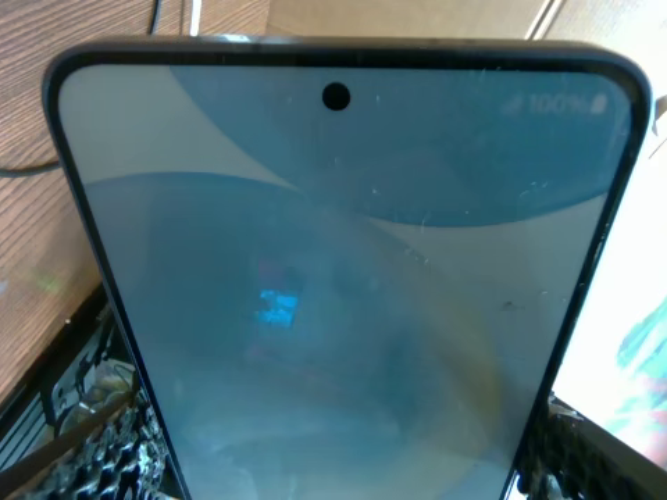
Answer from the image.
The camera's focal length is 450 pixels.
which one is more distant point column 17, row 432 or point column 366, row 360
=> Point column 17, row 432
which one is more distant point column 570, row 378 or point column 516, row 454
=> Point column 570, row 378
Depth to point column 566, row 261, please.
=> 6.5 cm
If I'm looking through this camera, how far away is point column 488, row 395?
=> 7.9 cm
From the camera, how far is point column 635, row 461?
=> 6.2 cm
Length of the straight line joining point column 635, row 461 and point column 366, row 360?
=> 4.2 cm
